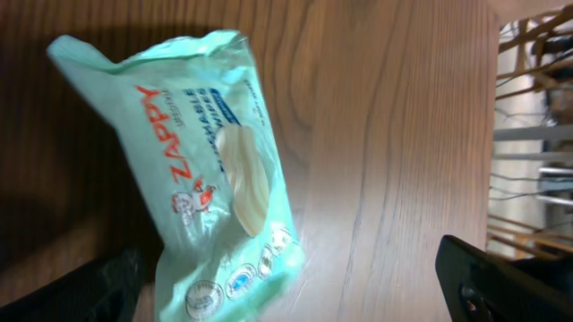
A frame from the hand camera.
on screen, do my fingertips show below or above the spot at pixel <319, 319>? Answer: Above
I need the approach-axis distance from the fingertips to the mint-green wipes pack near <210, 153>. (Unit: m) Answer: 0.023 m
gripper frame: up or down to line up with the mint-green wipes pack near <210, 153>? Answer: Up
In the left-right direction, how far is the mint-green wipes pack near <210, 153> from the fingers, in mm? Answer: Left by 26 mm
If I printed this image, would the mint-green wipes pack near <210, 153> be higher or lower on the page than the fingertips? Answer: Higher
